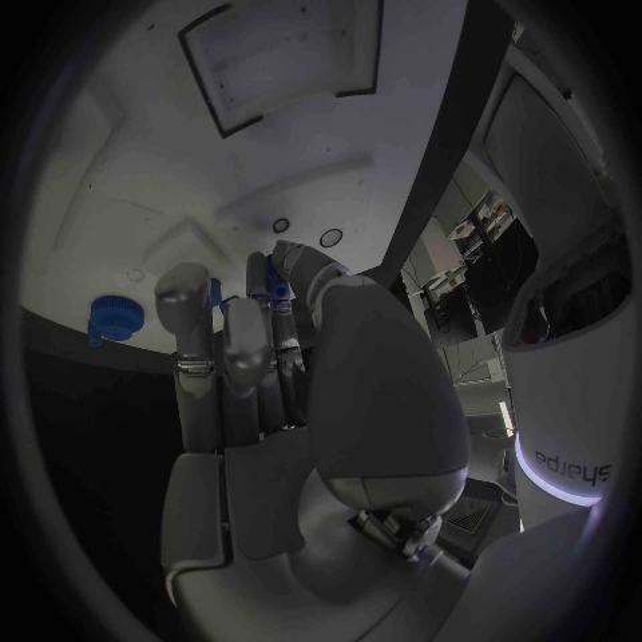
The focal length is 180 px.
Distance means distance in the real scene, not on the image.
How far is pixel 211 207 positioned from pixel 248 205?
0.079ft

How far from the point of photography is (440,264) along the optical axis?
1.188m

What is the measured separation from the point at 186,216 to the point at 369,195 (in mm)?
131

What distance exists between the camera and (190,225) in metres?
0.096

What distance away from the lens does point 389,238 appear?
19.8 cm

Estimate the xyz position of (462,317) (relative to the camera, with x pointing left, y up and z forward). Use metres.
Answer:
(-1.149, 0.010, 1.143)

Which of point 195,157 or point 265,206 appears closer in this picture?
point 195,157

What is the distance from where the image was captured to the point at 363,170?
101mm

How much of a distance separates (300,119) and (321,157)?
0.026 metres

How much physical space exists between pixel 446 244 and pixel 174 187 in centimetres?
171.3

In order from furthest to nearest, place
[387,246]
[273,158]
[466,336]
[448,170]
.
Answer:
[466,336], [387,246], [448,170], [273,158]

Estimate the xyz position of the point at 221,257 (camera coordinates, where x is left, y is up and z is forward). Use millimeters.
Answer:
(77, 40, 130)

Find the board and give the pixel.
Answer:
(133, 175)

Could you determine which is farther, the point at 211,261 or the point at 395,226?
the point at 395,226

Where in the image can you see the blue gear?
(117, 317)

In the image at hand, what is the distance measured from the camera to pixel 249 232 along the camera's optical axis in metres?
0.119

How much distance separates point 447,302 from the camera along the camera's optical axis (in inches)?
50.67

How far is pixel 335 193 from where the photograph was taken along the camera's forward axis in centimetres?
11.3

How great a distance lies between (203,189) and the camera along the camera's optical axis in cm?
8.2
